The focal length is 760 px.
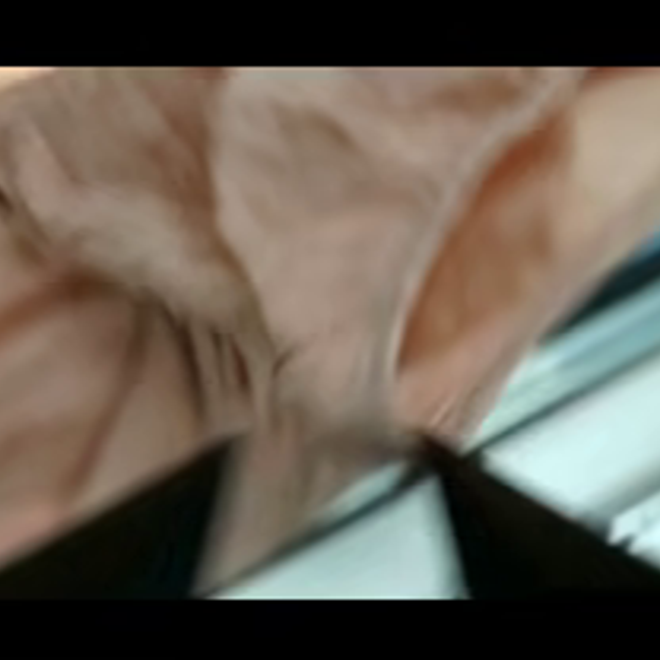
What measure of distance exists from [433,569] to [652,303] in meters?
0.201

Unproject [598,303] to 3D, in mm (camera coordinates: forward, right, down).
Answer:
(448, 155, -16)

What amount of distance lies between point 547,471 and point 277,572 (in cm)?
16.4

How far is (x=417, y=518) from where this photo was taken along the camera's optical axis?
426 millimetres

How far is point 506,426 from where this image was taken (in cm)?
43.6

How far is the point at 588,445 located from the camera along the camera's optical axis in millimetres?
446

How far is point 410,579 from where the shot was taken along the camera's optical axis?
426mm

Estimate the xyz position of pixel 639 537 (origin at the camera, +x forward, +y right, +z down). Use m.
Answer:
(0.447, 0.180, 0.121)

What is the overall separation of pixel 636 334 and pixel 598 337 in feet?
0.078

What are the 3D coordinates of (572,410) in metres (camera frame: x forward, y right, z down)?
(0.445, 0.141, 0.047)

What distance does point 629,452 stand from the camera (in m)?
0.448

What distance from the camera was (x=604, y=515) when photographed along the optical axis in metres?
0.445

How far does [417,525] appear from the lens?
426mm

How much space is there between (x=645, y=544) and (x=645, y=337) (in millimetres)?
121

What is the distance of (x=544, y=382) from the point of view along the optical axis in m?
0.441

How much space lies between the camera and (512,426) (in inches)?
17.17
